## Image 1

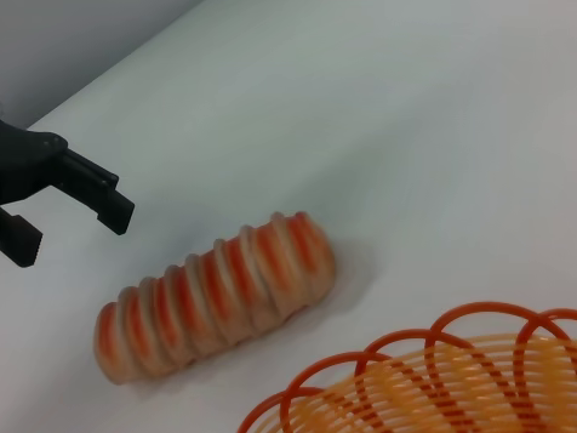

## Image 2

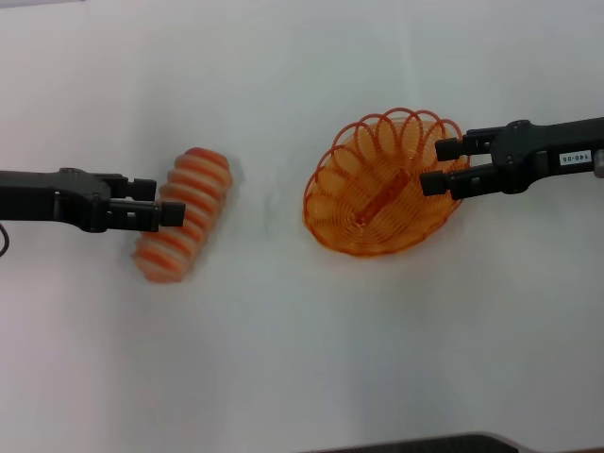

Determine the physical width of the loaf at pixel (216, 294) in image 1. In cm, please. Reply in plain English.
Probably around 5.9 centimetres.
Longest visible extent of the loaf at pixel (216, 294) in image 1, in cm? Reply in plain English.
close to 14.5 centimetres
